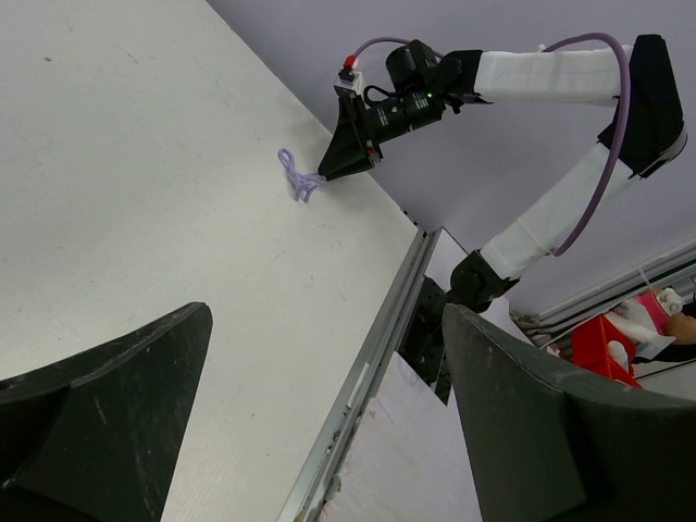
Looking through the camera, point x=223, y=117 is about 60.5 cm away.
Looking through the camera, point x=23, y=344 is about 30.6 cm away.
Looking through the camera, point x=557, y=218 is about 49.8 cm away.
